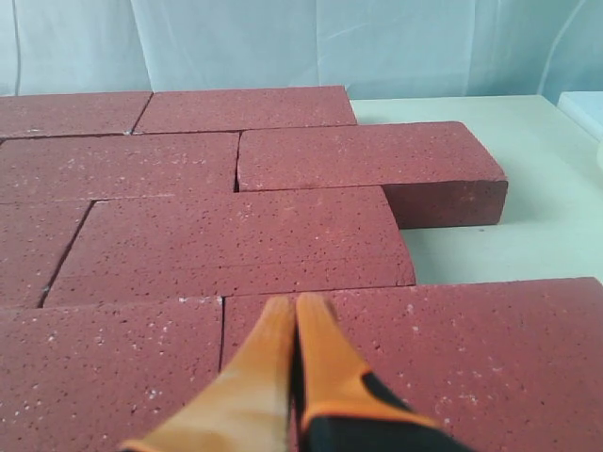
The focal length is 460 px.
**Question:** i need the depth for the brick near [453, 347]
**Answer:** 25.6 cm

**Question:** distance from camera to the spot at pixel [584, 323]?
**Answer:** 26.9 cm

**Question:** I'd like to know which is nearer the camera: the spot at pixel [468, 287] or the spot at pixel [573, 431].
**Answer:** the spot at pixel [573, 431]

**Question:** Give the depth of the spot at pixel [502, 87] relative to the camera.
**Answer:** 67.7 cm

**Question:** If I'm looking through this camera, how far away is the spot at pixel [288, 158]?
**Answer:** 43.3 cm

